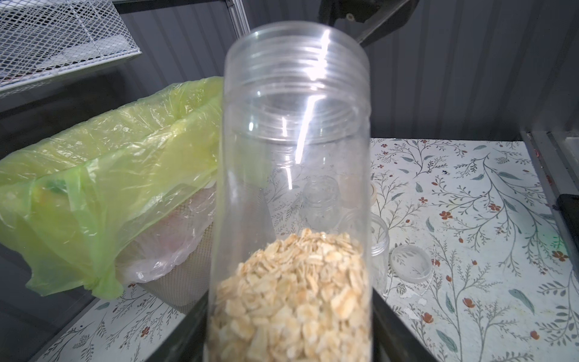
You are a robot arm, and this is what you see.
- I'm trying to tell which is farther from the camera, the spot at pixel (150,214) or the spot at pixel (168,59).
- the spot at pixel (168,59)
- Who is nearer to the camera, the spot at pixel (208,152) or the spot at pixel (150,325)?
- the spot at pixel (208,152)
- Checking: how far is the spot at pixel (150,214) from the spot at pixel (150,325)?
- 11.7 inches
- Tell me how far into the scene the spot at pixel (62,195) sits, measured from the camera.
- 5.8 inches
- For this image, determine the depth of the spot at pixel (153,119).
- 13.7 inches
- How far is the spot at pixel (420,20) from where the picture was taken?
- 17.6 inches
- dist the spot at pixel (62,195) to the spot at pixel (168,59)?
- 19.3 inches
